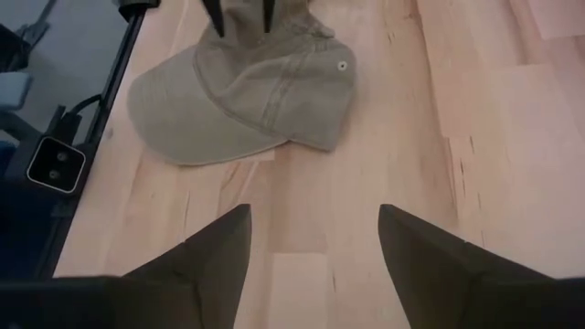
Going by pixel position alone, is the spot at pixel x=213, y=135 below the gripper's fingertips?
No.

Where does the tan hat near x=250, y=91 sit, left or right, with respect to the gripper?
Horizontally, the tan hat near x=250, y=91 is offset from the gripper to the left.

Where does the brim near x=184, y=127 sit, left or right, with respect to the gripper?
Horizontally, the brim near x=184, y=127 is offset from the gripper to the left.

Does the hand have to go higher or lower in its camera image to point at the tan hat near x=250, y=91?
From the wrist cam's viewpoint, getting the tool on the tan hat near x=250, y=91 means going up.

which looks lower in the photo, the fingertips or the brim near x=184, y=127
In the photo, the fingertips appear lower than the brim near x=184, y=127.

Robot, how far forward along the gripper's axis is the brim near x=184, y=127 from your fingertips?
The approach depth from the fingertips to the brim near x=184, y=127 is about 15.8 cm.

